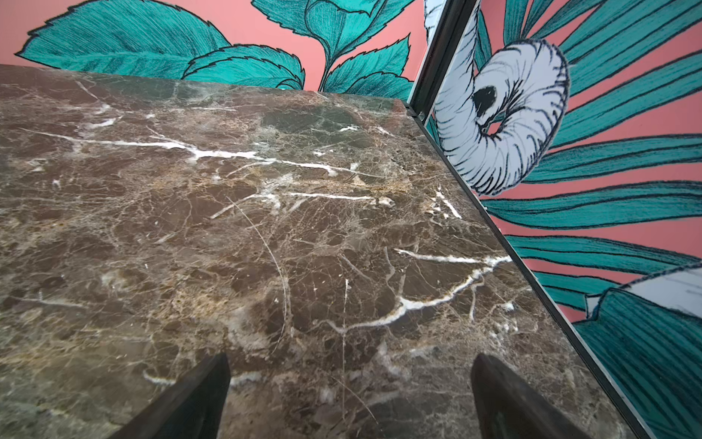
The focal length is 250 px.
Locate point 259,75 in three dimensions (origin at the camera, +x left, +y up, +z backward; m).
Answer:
(0.139, 0.203, -0.384)

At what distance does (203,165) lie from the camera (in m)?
0.239

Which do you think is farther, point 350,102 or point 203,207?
point 350,102

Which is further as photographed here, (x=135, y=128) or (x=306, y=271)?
(x=135, y=128)

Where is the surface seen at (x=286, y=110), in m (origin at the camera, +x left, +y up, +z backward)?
(0.085, 0.132, -0.330)

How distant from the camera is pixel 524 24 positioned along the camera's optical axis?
302mm

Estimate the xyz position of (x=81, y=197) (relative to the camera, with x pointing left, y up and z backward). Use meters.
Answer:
(0.208, 0.016, -0.192)

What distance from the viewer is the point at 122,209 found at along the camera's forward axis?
193mm

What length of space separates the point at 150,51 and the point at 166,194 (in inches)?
9.76

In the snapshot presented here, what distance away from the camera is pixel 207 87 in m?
0.327

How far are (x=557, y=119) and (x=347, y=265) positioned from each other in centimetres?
26.7

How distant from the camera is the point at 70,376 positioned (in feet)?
0.416

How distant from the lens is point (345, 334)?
0.553 ft

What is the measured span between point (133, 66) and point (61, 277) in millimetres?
310

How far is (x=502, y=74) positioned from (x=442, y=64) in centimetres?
11.2

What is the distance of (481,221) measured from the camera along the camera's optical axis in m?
0.269

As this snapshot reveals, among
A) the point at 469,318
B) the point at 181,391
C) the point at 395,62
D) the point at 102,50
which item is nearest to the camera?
the point at 181,391

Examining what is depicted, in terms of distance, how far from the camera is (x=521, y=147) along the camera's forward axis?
0.309 metres

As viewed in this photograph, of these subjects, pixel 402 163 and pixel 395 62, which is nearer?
pixel 402 163

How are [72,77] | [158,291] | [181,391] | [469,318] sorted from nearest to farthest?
[181,391]
[158,291]
[469,318]
[72,77]

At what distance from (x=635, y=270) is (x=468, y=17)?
1.176 feet

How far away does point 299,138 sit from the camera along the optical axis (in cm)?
29.6

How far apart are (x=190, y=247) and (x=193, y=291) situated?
3.5 centimetres
